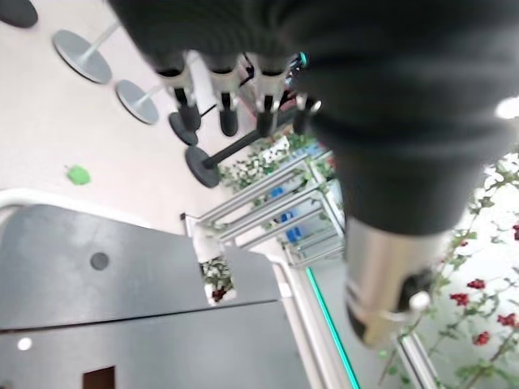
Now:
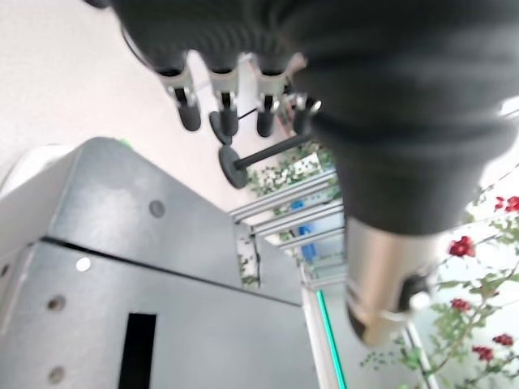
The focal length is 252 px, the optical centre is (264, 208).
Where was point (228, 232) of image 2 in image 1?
[190, 255]
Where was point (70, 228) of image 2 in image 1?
[5, 315]
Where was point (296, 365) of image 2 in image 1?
[282, 358]
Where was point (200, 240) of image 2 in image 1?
[157, 273]
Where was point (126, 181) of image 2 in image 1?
[60, 243]
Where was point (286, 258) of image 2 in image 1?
[261, 256]
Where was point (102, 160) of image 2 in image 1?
[28, 232]
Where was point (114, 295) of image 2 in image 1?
[64, 363]
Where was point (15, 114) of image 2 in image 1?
out of view
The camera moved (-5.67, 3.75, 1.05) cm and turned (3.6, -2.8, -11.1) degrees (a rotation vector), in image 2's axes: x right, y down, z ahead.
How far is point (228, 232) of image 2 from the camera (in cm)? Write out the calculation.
Same point in image 1: (190, 255)
Lens distortion: small
Corrected for the turn = (190, 255) rotated by (-3.6, 2.8, 11.1) degrees = (193, 257)
Shift in x = 193 - 228 = -35 px
Pixels from centre = 193 - 264 = -71 px
Depth = (focal length * move right - pixels from centre * move ahead) / shift = (252 * (-5.67) - (-71) * 1.05) / (-35) = (-1428.84 - (-74.55)) / (-35) = -1354.29 / (-35) = 38.7 cm
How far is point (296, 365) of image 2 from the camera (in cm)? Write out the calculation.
Same point in image 1: (282, 358)
Lens distortion: small
Corrected for the turn = (282, 358) rotated by (-3.6, 2.8, 11.1) degrees = (263, 382)
Shift in x = 263 - 296 = -33 px
Pixels from centre = 263 - 264 = -1 px
Depth = (focal length * move right - pixels from centre * move ahead) / shift = (252 * (-5.67) - (-1) * 1.05) / (-33) = (-1428.84 - (-1.05)) / (-33) = -1427.79 / (-33) = 43.3 cm
